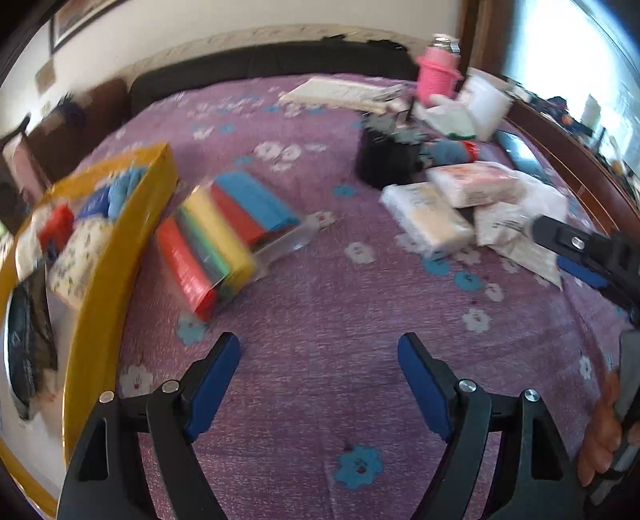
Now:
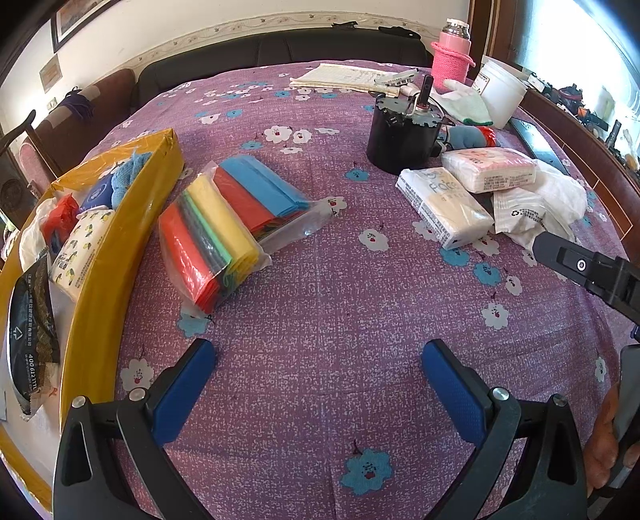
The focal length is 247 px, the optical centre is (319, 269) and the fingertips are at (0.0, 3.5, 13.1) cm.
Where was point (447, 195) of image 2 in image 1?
[430, 209]
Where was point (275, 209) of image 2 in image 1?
[267, 224]
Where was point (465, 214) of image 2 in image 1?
[446, 227]
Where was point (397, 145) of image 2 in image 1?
[382, 161]
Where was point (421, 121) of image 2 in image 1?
[404, 140]
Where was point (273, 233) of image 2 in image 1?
[265, 246]
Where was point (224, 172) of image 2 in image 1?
[219, 187]
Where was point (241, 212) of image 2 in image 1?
[236, 226]
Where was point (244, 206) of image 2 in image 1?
[239, 220]
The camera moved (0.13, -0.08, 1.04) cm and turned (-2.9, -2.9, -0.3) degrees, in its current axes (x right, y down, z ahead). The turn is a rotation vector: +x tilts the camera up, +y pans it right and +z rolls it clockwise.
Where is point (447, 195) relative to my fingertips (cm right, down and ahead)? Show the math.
Match in image 1: (430, 209)
Lens distortion: too large to triangulate
Depth by eye ~ 14.4 cm
Right of the camera ~ 8.7 cm
Down from the camera ~ -5.0 cm
Offset = (right, down, depth) - fingertips = (8.7, -5.0, 14.4) - (0.0, 3.5, 13.1) = (8.7, -8.5, 1.3) cm
If I closed now, would that point be between the fingertips? no
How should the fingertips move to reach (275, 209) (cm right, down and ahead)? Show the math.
Match in image 1: (267, 224)
Lens distortion: small
Corrected for the turn = (267, 224) rotated by (2.9, 2.9, 0.3) degrees = (280, 211)
Disparity in x = 280 - 275 = 5 px, too small to triangulate
Depth by eye ~ 14.0 cm
Right of the camera = (x - centre x) * depth / focal length = (275 - 319) * 14.0 / 247 = -2.5 cm
Down from the camera = (y - centre y) * depth / focal length = (209 - 269) * 14.0 / 247 = -3.4 cm
Offset = (right, down, depth) - fingertips = (-2.5, -3.4, 14.0) - (0.0, 3.5, 13.1) = (-2.5, -6.9, 0.9) cm
If I closed now, would that point be between the fingertips? no
